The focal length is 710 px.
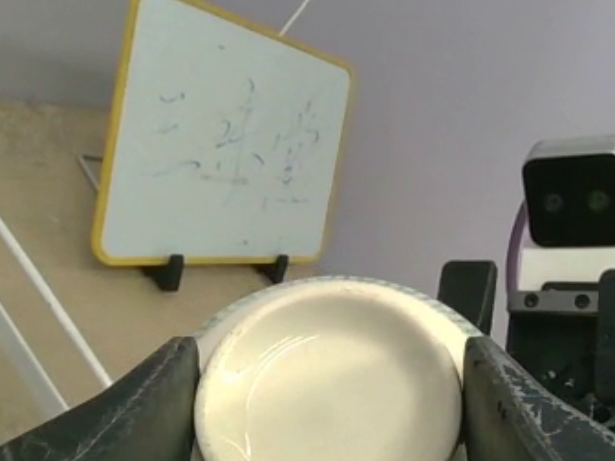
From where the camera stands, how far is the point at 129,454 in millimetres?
99

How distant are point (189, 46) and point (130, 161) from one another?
0.103 m

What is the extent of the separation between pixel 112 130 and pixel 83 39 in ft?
0.601

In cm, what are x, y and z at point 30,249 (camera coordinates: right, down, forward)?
(-20.3, 1.4, 54.2)

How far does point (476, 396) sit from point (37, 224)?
1.653 feet

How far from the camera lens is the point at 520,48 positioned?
2.321ft

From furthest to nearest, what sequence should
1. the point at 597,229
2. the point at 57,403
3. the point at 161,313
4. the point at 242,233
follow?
the point at 242,233 > the point at 161,313 > the point at 57,403 > the point at 597,229

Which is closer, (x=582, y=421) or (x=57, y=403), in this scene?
(x=582, y=421)

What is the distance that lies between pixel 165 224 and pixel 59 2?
0.211 metres

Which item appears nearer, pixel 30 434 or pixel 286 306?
pixel 30 434

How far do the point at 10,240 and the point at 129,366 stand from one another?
0.714ft

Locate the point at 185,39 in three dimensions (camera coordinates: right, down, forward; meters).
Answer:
(-0.093, -0.148, 0.563)

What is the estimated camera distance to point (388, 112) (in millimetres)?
788

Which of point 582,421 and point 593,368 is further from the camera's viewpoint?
point 593,368

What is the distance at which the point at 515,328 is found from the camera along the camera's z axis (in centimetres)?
28.4

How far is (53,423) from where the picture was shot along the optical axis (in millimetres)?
100

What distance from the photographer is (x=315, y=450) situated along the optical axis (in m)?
0.134

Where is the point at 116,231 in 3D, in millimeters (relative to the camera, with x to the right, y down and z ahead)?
(-142, 1, 547)

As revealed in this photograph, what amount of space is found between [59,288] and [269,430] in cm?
43.1

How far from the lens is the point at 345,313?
15.1 centimetres

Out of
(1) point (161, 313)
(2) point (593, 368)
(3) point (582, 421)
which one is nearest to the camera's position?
(3) point (582, 421)

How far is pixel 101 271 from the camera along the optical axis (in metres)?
0.576

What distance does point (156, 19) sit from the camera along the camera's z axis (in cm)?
53.6
